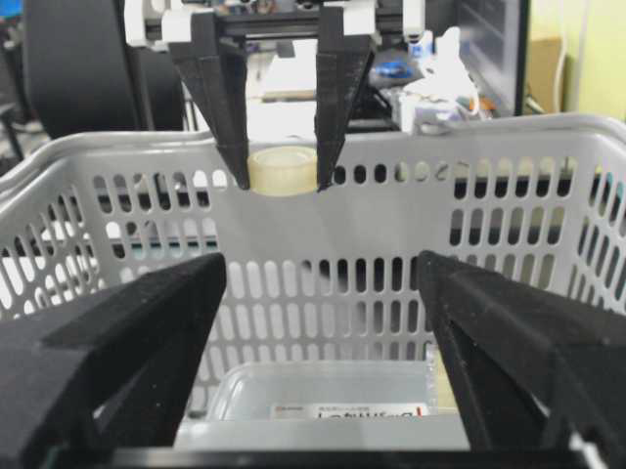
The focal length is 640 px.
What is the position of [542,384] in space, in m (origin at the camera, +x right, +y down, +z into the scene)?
(0.031, 0.019, 0.085)

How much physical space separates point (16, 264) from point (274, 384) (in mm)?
179

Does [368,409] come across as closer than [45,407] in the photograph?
No

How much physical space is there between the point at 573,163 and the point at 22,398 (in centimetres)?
34.7

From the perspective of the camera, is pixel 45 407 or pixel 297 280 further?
pixel 297 280

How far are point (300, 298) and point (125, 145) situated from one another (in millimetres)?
142

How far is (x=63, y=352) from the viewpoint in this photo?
8.6 cm

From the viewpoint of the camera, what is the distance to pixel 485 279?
0.398 feet

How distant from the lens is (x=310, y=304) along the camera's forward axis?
397 mm

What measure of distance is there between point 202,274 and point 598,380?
0.269 feet

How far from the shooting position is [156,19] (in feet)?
0.897

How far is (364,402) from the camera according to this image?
407 millimetres

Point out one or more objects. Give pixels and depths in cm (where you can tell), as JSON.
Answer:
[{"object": "shopping basket", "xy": [391, 224]}, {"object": "roll", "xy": [283, 170], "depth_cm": 27.8}]

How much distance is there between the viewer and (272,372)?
16.73 inches

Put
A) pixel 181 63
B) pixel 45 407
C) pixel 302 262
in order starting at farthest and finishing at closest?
pixel 302 262 > pixel 181 63 > pixel 45 407

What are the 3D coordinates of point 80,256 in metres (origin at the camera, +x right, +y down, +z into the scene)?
(-0.136, 0.008, 0.378)

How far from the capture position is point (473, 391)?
122 millimetres

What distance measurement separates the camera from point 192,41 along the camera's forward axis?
0.875ft
